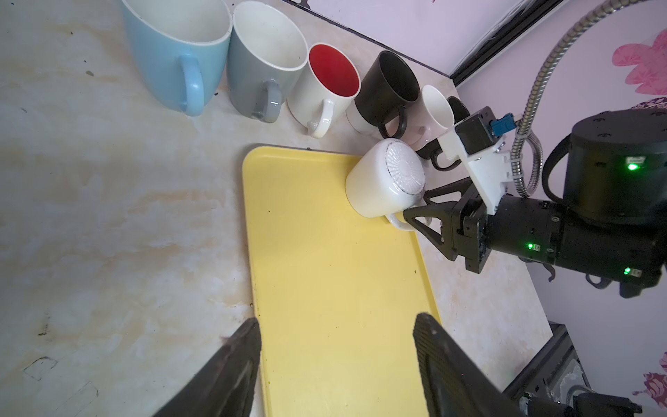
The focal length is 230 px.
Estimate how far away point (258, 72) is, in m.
0.236
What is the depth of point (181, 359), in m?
0.202
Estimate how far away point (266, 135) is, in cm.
31.9
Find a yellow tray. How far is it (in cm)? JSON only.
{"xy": [341, 285], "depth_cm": 30.2}
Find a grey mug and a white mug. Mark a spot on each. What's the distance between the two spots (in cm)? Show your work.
Grey mug: pixel (265, 47), depth ≈ 28.2 cm
White mug: pixel (385, 181), depth ≈ 29.6 cm
Difference in the image plane ≈ 21.3 cm
Depth difference = 29.6 - 28.2 = 1.4 cm
Total distance = √(difference in the image plane² + depth difference²) = √(21.3² + 1.4²) = 21.3 cm
